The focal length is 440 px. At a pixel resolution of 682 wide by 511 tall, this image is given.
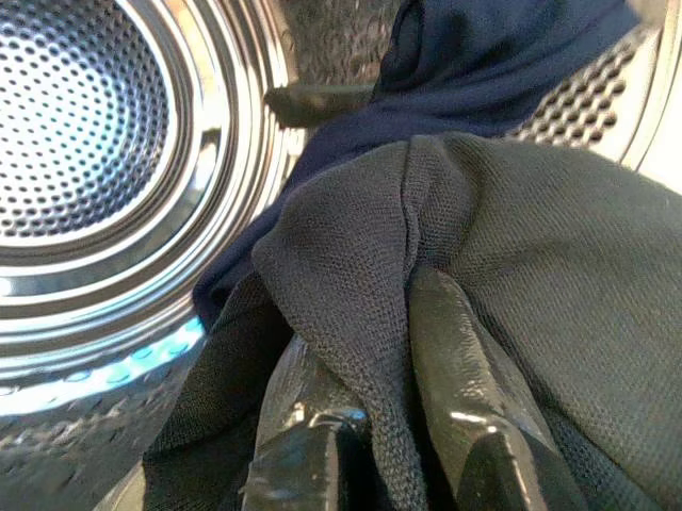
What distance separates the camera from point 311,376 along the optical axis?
2.49 inches

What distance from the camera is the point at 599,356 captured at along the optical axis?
0.076 metres

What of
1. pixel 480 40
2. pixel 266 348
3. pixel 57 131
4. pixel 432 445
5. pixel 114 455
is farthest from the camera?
pixel 57 131

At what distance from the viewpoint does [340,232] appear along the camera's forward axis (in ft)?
0.254

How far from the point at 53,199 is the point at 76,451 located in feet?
0.930

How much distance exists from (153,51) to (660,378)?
59.5 centimetres

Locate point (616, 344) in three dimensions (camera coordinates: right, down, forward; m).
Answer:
(0.049, 0.016, 0.077)

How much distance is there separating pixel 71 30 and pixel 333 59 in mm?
297

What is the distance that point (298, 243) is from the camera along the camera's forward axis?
0.255 feet

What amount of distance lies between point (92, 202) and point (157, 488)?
52.0 centimetres

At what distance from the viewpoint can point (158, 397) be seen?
42.7 centimetres

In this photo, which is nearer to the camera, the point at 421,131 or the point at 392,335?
the point at 392,335

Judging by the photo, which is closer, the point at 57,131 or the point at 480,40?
the point at 480,40

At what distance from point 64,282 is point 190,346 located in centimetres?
15.7

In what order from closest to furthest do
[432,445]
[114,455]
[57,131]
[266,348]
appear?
1. [432,445]
2. [266,348]
3. [114,455]
4. [57,131]

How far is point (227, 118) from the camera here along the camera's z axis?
21.72 inches

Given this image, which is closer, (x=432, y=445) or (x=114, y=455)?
(x=432, y=445)

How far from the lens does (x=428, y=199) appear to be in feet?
0.318

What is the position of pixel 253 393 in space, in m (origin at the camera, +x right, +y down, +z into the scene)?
(-0.017, 0.026, 0.080)

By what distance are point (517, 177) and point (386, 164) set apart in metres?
0.030

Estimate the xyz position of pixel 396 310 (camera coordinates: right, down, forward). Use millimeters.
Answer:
(9, 9, 73)

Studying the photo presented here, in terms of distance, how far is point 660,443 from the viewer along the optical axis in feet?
0.220

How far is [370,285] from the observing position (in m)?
0.072
